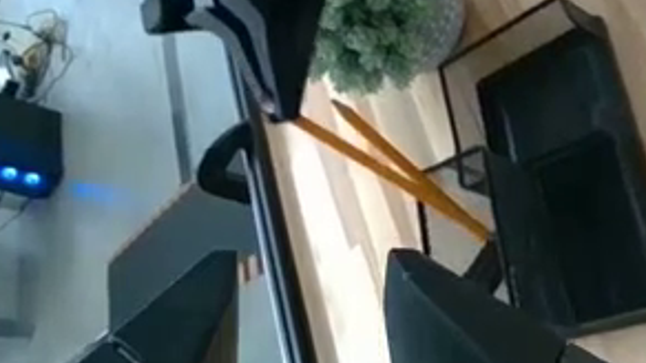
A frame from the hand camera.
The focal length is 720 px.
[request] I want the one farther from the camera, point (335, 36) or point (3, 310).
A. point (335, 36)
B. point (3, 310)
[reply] B
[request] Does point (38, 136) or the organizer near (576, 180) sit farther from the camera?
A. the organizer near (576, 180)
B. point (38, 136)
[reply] B
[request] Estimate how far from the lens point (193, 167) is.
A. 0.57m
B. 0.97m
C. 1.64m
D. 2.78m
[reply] D
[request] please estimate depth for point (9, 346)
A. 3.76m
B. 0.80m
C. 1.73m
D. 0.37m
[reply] A
